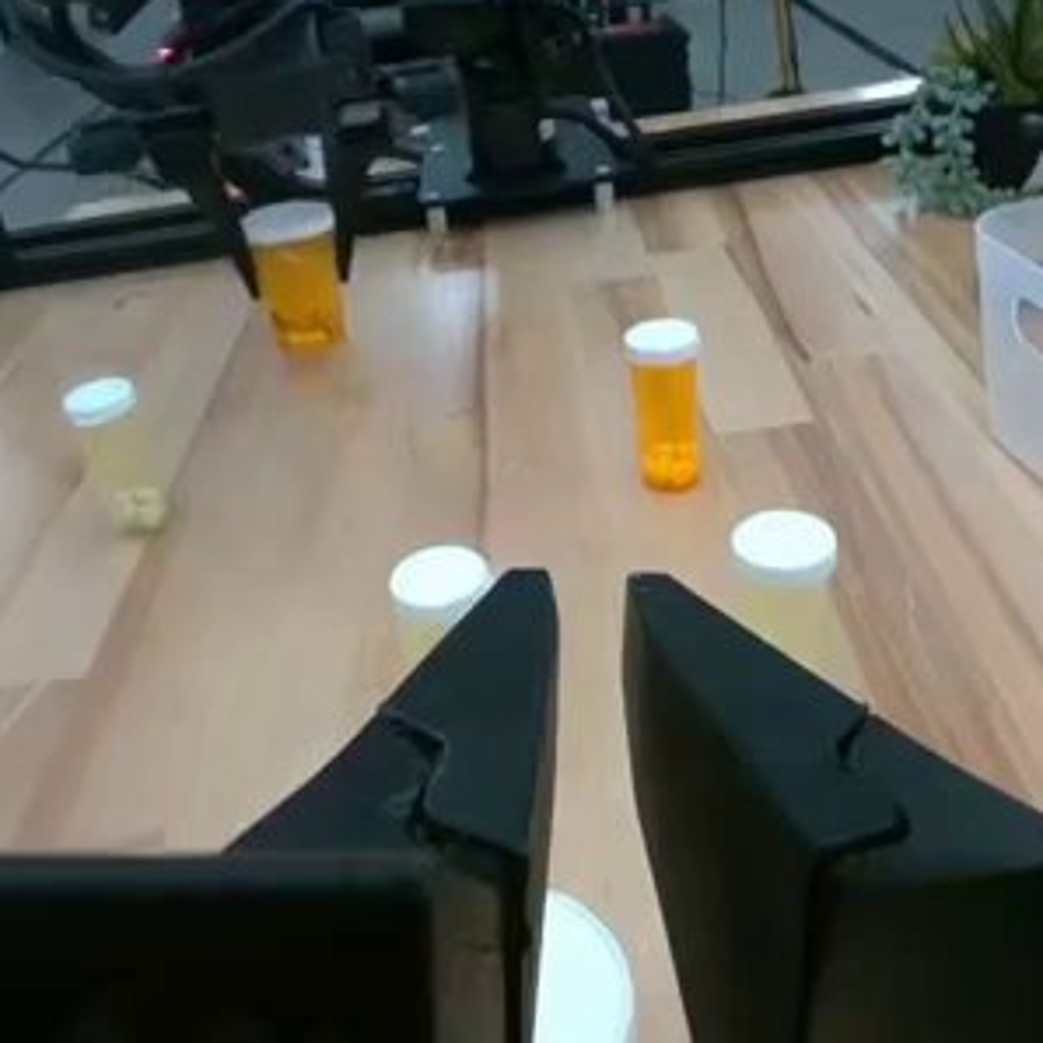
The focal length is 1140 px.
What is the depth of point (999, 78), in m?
0.583
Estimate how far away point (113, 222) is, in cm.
76.1
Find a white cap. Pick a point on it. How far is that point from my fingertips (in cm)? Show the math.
Where the fingertips would meet: at (611, 612), depth ≈ 10.9 cm
White cap: at (785, 537), depth ≈ 29.2 cm
Forward = object depth − fingertip depth = 29.2 − 10.9 = 18.3 cm
Right of the fingertips ≈ 6.3 cm
Down from the fingertips ≈ 1.2 cm
Straight-line distance = √(forward² + right² + down²) = √(18.3² + 6.3² + 1.2²) = 19.4 cm
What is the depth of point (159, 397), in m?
0.570
